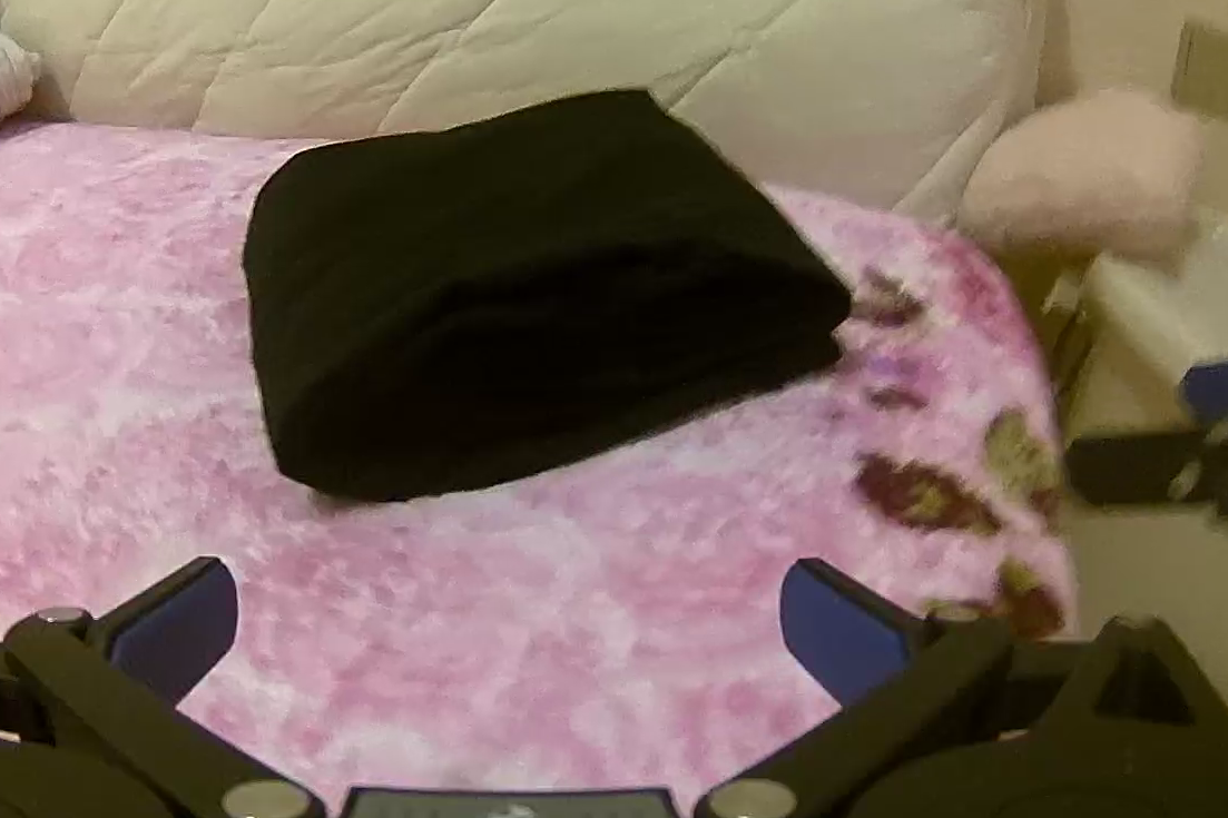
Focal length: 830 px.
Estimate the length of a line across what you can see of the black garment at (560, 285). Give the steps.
True size: about 25.2 cm
Edge pixels: (252, 348), (802, 237)
Apparent size = sqrt((802 - 252)^2 + (348 - 237)^2) = 561 px
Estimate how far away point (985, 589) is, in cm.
26.7
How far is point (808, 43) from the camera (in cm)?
54.3
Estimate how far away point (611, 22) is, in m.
0.577
